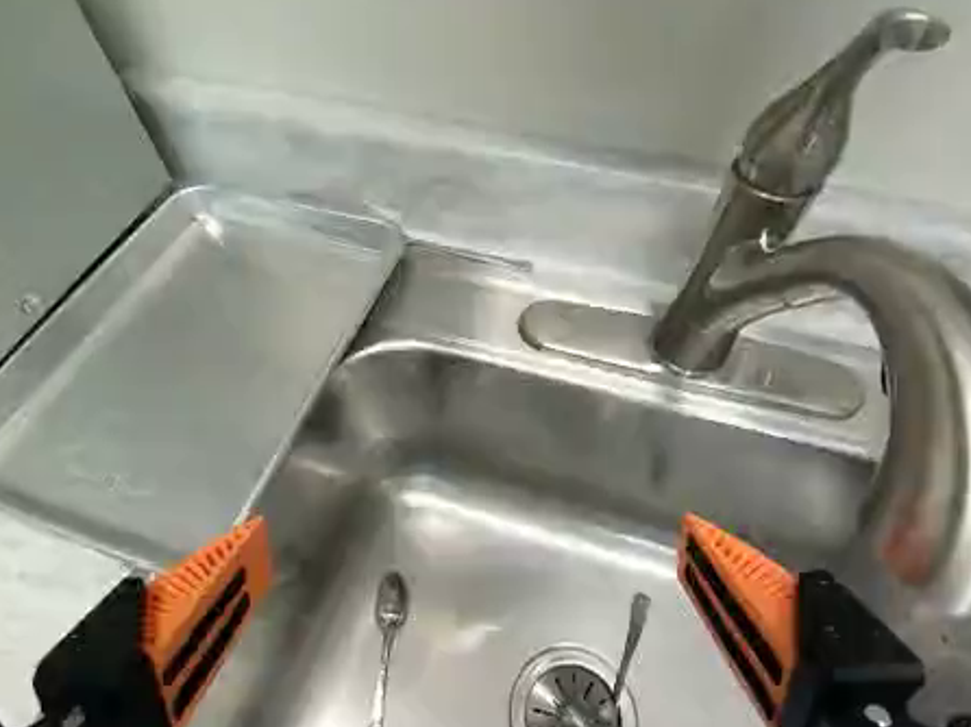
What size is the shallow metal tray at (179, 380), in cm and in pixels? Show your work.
True span: about 31.9 cm
Endpoints: (44, 522), (341, 213)
Span in the image = sqrt((341 - 44)^2 + (522 - 213)^2) = 429 px
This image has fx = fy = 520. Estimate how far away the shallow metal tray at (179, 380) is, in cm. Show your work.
Distance from the camera = focal length * true span / span in the image = 520 * 31.9 / 429 = 38.7 cm
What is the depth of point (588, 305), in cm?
41.8
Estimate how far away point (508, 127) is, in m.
0.404
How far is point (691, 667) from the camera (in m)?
0.467
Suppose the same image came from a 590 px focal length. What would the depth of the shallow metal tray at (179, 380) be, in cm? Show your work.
Distance from the camera = focal length * true span / span in the image = 590 * 31.9 / 429 = 43.9 cm
